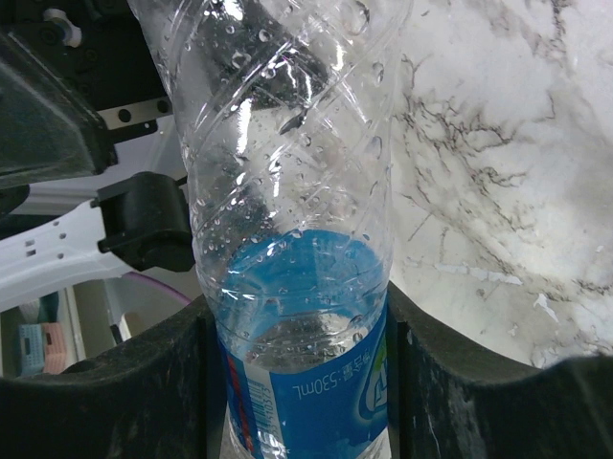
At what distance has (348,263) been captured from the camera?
98mm

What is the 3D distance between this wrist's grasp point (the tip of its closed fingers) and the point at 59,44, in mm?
137

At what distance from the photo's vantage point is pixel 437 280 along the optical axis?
0.295 m

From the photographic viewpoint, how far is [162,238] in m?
0.381

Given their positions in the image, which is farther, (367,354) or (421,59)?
(421,59)

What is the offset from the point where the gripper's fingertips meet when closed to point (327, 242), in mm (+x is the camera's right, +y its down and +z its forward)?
(5, -16, -50)

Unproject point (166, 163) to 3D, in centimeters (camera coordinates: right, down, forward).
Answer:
(-22.4, -10.5, 67.5)

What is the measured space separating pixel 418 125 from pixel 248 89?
0.235 meters

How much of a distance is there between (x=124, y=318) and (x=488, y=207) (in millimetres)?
674

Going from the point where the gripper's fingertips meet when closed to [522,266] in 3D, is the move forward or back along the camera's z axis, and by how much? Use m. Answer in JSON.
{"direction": "forward", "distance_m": 0.100}

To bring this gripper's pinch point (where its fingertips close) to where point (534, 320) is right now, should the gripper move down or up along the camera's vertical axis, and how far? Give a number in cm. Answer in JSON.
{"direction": "down", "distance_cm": 3.6}

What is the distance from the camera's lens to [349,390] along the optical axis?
99 mm

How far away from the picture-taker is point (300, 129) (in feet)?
0.330

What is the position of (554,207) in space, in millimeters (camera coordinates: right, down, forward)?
(145, -13, 235)

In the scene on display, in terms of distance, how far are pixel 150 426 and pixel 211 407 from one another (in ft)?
0.130

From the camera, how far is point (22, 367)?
1794 mm

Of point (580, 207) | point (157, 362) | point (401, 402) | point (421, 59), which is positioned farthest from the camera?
point (421, 59)

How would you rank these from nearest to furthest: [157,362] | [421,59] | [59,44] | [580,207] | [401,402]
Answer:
[157,362]
[401,402]
[59,44]
[580,207]
[421,59]

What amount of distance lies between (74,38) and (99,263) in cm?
24.6

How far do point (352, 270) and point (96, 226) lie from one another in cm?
34.1

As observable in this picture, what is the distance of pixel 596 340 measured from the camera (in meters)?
0.218

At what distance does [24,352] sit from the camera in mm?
1831

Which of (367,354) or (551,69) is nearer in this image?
(367,354)

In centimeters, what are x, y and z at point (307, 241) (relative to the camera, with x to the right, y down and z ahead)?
(0.0, 0.3, 9.9)

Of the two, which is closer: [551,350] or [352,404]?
[352,404]

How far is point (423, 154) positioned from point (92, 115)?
0.807ft

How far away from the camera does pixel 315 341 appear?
3.77 inches
